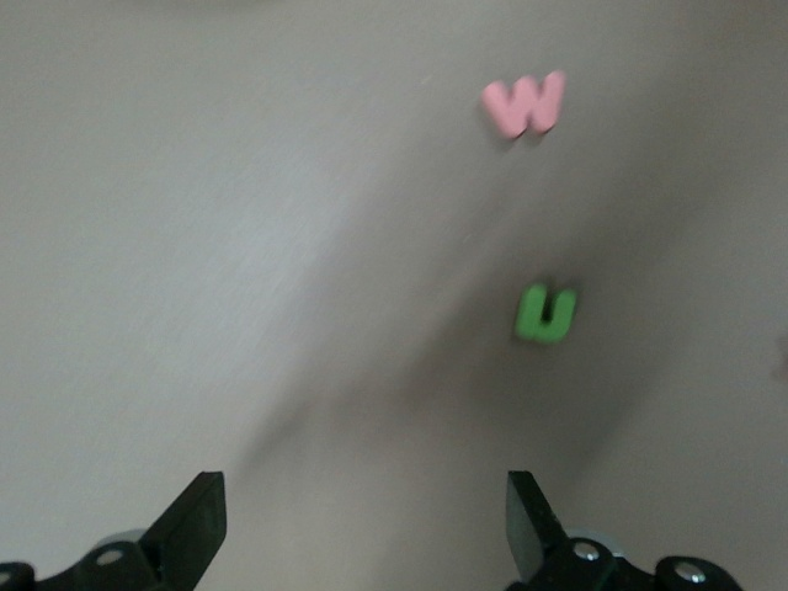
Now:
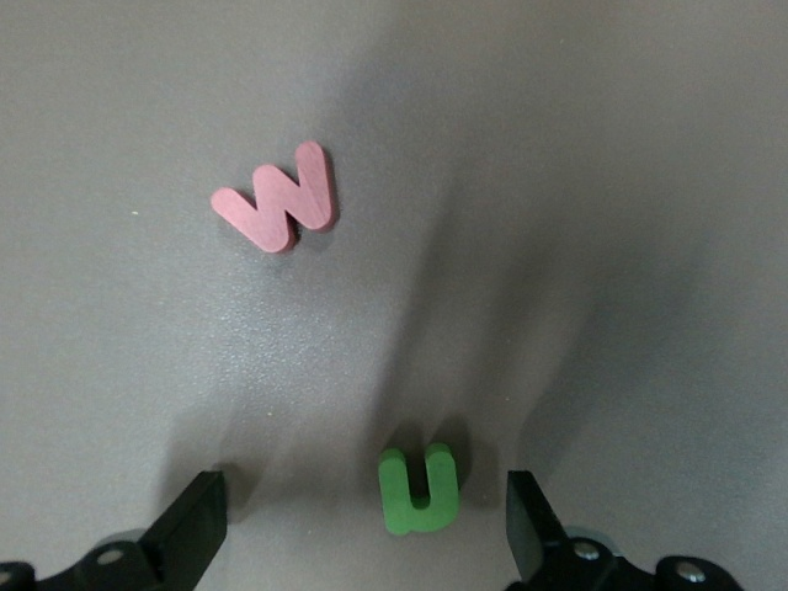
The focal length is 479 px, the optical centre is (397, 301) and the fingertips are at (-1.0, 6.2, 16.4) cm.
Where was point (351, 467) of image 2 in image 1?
[502, 290]
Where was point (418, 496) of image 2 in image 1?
[544, 318]
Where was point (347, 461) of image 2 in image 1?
[504, 284]
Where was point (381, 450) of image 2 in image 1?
[527, 284]
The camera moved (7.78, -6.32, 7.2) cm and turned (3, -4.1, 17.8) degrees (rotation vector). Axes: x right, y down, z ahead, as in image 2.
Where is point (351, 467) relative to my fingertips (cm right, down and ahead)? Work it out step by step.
Match in image 1: (502, 290)
Lens distortion: small
Without the rotation = (502, 290) rotated by (-3, 4.1, -17.8) degrees = (533, 277)
Shift in y = 277 - 467 = -190 px
Pixels from centre = 277 - 301 = -24 px
Depth = (focal length * move down - pixels from centre * move ahead) / shift = (479 * (-6.32) - (-24) * 7.2) / (-190) = (-3027.28 - (-172.8)) / (-190) = -2854.48 / (-190) = 15.0 cm
Right of the camera = (x - centre x) * depth / focal length = (351 - 397) * 15.0 / 479 = -1.4 cm
Down from the camera = (y - centre y) * depth / focal length = (467 - 301) * 15.0 / 479 = 5.2 cm
Offset = (right, down, depth) - fingertips = (-1.4, 5.2, 15.0) - (-1.0, 6.2, 16.4) = (-0.4, -1.0, -1.4) cm
Is that point where the fingertips would close? maybe
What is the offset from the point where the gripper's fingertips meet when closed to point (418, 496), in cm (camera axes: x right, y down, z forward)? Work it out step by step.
Match in image 1: (544, 318)
Lens distortion: small
Without the rotation = (544, 318) rotated by (-3, 4.1, -17.8) degrees = (584, 291)
Shift in y = 291 - 496 = -205 px
Pixels from centre = 291 - 301 = -10 px
Depth = (focal length * move down - pixels from centre * move ahead) / shift = (479 * (-6.32) - (-10) * 7.2) / (-205) = (-3027.28 - (-72)) / (-205) = -2955.28 / (-205) = 14.4 cm
Right of the camera = (x - centre x) * depth / focal length = (418 - 397) * 14.4 / 479 = 0.6 cm
Down from the camera = (y - centre y) * depth / focal length = (496 - 301) * 14.4 / 479 = 5.9 cm
Offset = (right, down, depth) - fingertips = (0.6, 5.9, 14.4) - (-1.0, 6.2, 16.4) = (1.6, -0.3, -2.0) cm
Is that point where the fingertips would close? yes
